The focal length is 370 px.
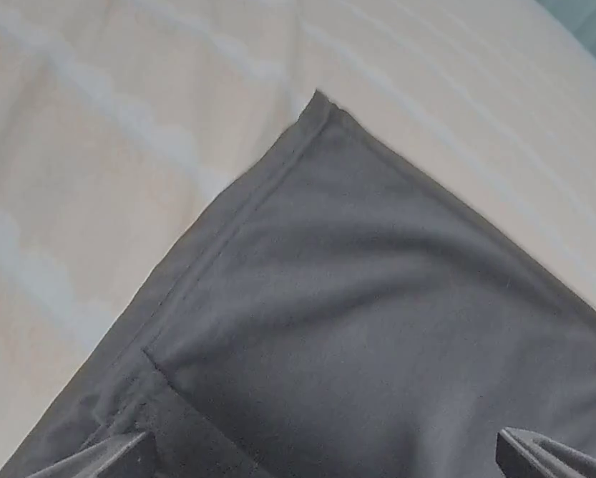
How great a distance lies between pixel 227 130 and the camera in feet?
0.58

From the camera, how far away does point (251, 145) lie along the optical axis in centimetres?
17.7

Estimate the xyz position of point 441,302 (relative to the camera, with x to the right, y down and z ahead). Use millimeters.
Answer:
(67, 30, 165)

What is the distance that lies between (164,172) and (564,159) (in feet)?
1.22

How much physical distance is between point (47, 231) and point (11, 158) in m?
0.04

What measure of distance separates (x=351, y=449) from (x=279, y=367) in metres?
0.04

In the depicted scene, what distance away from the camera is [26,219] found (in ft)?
0.40

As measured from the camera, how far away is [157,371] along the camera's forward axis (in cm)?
11.3

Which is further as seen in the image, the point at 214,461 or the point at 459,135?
the point at 459,135

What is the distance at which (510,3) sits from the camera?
2.081ft

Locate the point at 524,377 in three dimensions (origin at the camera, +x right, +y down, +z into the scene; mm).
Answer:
(116, 71, 163)

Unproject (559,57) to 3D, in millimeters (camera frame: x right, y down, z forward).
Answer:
(486, -353, 567)

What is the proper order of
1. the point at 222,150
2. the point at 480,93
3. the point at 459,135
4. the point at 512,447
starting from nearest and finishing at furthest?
the point at 512,447, the point at 222,150, the point at 459,135, the point at 480,93

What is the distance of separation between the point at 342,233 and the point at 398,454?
0.312ft

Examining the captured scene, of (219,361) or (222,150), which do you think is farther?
(222,150)

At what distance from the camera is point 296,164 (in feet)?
0.58

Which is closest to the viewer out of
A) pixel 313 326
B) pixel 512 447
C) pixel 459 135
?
pixel 512 447

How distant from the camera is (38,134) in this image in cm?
13.9

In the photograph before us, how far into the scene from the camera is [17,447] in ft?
0.29

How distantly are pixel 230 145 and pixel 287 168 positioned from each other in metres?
0.03

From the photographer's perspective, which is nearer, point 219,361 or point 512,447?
point 512,447

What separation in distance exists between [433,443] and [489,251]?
113 millimetres

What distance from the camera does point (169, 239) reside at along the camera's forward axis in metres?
0.14
